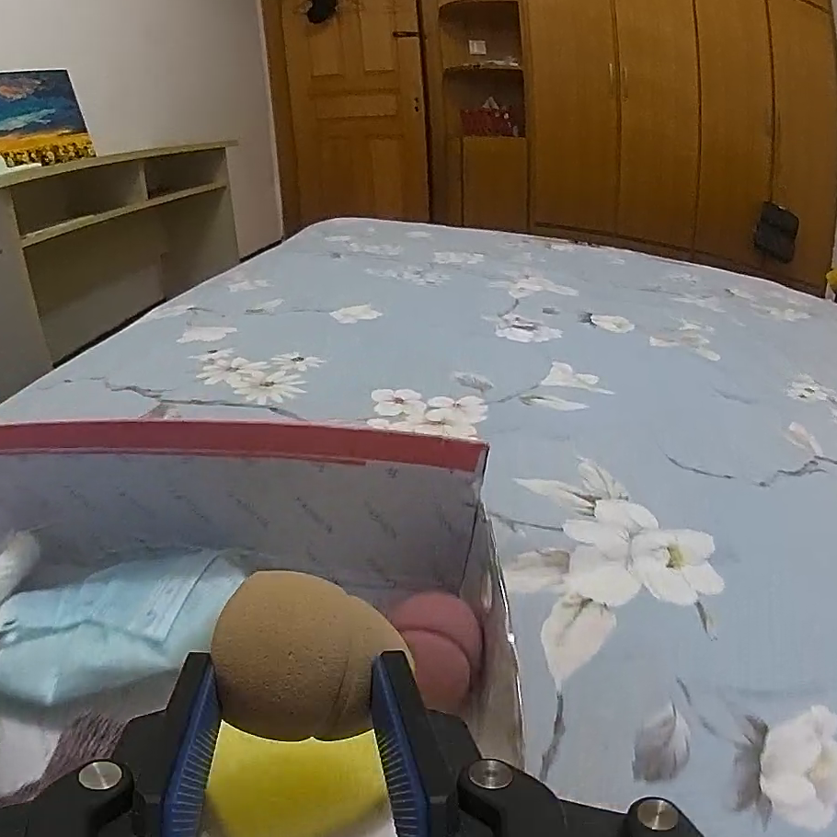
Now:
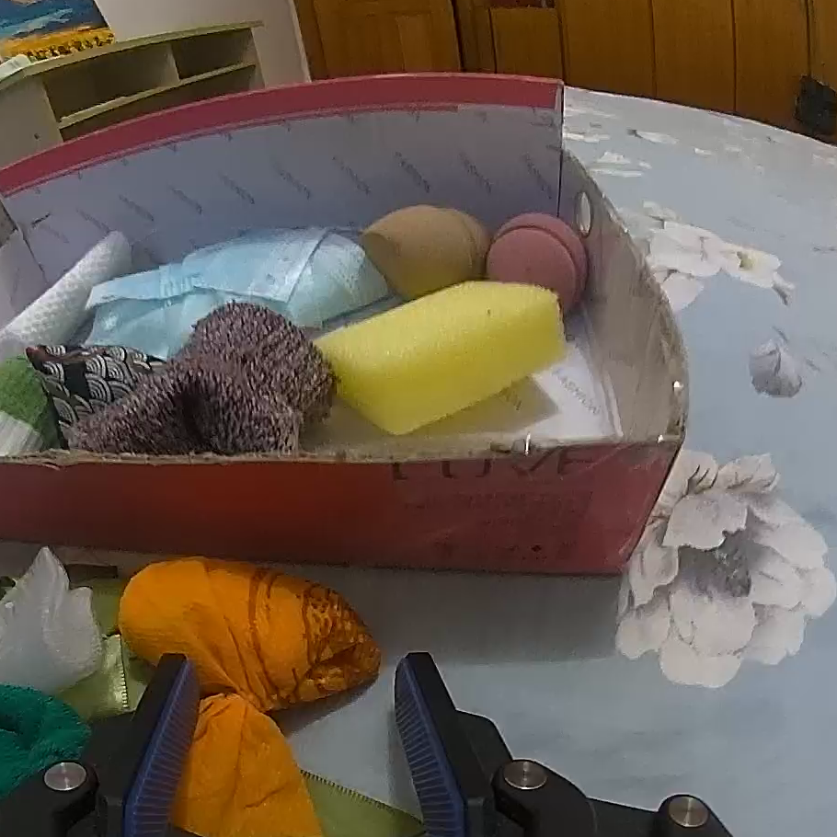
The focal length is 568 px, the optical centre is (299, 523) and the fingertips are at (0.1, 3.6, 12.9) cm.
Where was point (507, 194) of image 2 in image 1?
[413, 540]
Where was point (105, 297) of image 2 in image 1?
[7, 622]
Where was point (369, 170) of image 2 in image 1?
[267, 508]
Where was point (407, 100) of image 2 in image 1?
[309, 451]
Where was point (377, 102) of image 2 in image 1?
[277, 449]
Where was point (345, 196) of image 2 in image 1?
[242, 526]
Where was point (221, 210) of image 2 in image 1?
[122, 517]
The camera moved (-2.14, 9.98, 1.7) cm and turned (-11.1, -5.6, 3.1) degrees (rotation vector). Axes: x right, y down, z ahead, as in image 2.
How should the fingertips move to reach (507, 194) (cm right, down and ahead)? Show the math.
In image 1: (413, 540)
Lens distortion: too large to triangulate
Estimated depth ≈ 19.8 cm
Right of the camera ≈ 8.7 cm
Down from the camera ≈ -13.8 cm
From the fingertips = (right, down, depth) - fingertips = (8.7, -13.8, 19.8) - (0.1, 3.6, 12.9) = (8.6, -17.4, 6.9) cm
Between the fingers? no
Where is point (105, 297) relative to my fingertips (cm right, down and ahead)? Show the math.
In image 1: (7, 622)
Lens distortion: too large to triangulate
Estimated depth ≈ 21.2 cm
Right of the camera ≈ -8.1 cm
Down from the camera ≈ -9.3 cm
From the fingertips = (right, down, depth) - fingertips = (-8.1, -9.3, 21.2) - (0.1, 3.6, 12.9) = (-8.2, -12.9, 8.3) cm
Between the fingers? no
